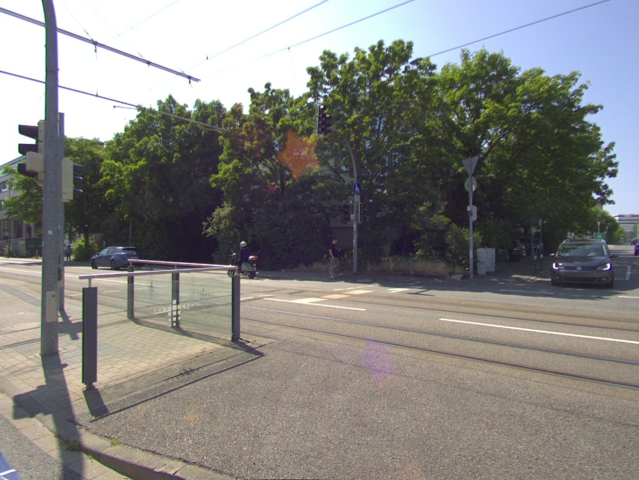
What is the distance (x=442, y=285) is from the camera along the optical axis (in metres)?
14.3

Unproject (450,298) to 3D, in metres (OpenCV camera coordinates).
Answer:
(3.07, 1.33, 9.64)

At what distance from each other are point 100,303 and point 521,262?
923 inches

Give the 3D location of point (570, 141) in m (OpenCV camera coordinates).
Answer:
(12.23, -4.71, 20.48)

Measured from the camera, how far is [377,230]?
19209 millimetres

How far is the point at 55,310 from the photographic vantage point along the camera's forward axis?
7725 mm

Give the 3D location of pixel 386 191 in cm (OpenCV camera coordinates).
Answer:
(298, -215, 1827)

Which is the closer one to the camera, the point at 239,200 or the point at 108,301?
the point at 108,301

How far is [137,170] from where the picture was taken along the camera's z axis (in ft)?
91.7

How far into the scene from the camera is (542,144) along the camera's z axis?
22.3 m

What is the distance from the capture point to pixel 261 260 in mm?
17318

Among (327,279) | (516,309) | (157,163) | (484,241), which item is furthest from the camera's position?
(157,163)

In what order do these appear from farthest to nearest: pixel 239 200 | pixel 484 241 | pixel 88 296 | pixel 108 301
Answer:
1. pixel 239 200
2. pixel 484 241
3. pixel 88 296
4. pixel 108 301

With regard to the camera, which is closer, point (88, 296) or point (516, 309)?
point (516, 309)

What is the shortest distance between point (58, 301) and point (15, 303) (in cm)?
106

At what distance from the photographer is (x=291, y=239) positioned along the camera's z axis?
20.8m

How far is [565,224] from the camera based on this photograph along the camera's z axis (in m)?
41.8

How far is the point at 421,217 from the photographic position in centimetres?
2016

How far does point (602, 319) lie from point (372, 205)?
13221 mm

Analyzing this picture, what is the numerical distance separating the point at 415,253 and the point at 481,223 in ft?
11.0

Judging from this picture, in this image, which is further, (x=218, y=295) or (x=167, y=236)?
(x=167, y=236)

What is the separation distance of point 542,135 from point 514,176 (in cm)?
252

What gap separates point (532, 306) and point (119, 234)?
31.2 meters
